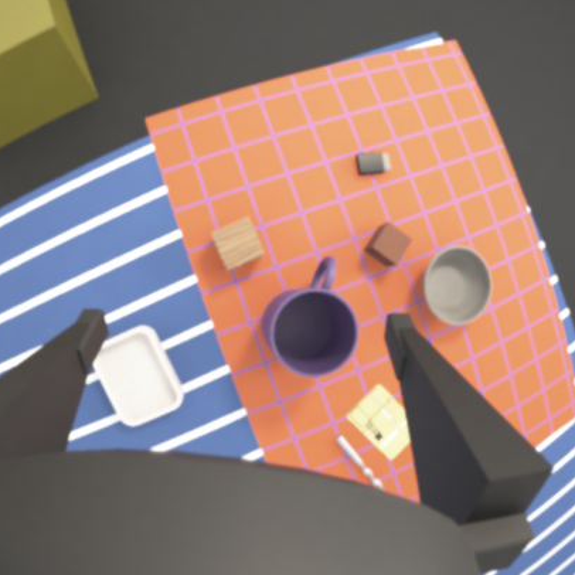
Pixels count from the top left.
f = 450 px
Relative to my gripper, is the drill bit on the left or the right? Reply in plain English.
The answer is right.
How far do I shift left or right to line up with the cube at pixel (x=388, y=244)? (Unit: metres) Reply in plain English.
0.127 meters to the right, more or less.
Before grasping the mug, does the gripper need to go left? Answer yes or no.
No
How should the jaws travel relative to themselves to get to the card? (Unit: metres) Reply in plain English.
Shift 0.128 meters to the right, 0.332 meters down and 0.258 meters forward.
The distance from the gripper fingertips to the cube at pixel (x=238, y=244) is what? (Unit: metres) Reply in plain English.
Close to 0.339 meters.
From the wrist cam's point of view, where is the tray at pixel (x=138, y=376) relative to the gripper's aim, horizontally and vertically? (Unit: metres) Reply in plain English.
Shift it 0.147 meters to the left and 0.262 meters down.
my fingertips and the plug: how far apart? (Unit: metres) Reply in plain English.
Close to 0.429 meters.
